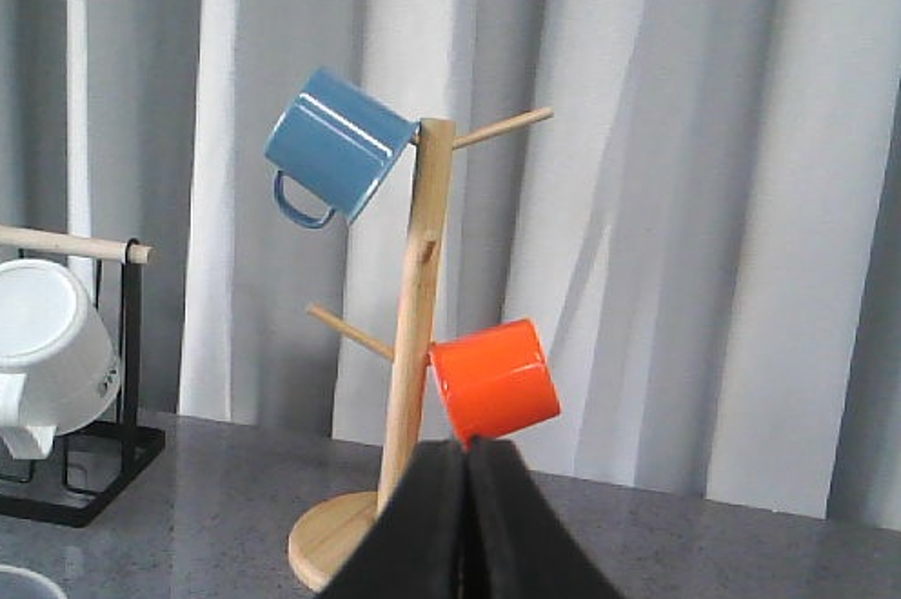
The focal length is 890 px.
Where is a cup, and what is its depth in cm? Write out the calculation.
Position in the image: (335, 138)
Endpoints: (280, 120), (377, 187)
Span in the image = sqrt((377 - 280)^2 + (187 - 120)^2) = 118 px
True span ≈ 6.6 cm
Distance from the camera = focal length * true span / span in the image = 890 * 6.6 / 118 = 49.8 cm
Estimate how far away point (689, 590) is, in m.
0.597
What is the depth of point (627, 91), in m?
0.646
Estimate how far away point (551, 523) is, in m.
0.090
